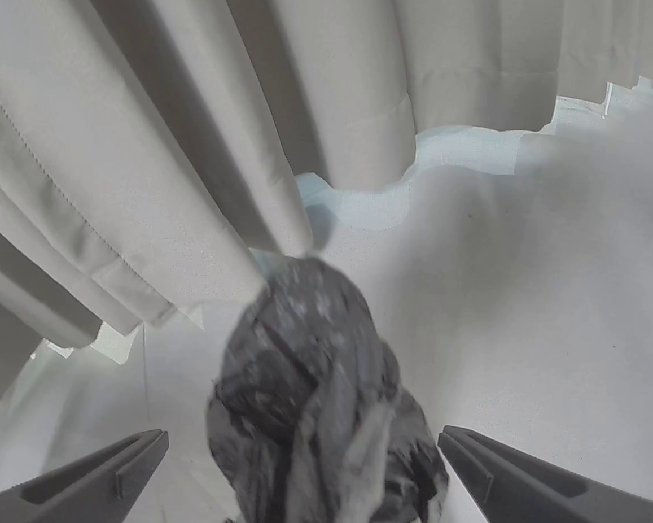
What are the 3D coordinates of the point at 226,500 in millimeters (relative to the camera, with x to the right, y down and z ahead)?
(-70, 172, 163)

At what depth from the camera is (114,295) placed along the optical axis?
21.0 centimetres

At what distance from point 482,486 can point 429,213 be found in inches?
10.73

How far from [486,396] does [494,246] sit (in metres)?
0.141

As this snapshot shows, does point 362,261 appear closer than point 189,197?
No

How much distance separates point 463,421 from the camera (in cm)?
17.2

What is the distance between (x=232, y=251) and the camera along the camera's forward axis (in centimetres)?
19.6

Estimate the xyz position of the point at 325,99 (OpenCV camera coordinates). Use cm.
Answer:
(0.1, -14.2, 24.3)

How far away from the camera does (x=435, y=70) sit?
0.280 meters

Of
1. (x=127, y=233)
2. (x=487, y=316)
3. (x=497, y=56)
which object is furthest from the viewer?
(x=497, y=56)

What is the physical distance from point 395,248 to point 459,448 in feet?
0.716

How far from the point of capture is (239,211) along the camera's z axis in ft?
0.763

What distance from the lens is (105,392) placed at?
0.798 ft

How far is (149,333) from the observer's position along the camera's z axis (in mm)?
282

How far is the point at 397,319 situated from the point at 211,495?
0.201 m

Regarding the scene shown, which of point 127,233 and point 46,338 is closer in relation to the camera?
point 127,233

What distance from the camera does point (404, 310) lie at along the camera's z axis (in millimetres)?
237

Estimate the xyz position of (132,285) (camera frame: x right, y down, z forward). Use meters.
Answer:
(-0.162, 0.018, 0.213)

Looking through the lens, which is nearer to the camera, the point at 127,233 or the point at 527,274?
the point at 127,233

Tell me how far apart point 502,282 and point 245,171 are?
0.740ft

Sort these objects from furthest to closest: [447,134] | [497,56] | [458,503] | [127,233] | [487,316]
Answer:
[447,134], [497,56], [487,316], [127,233], [458,503]

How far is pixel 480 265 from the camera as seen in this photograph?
24.8cm

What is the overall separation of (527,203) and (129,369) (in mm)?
463
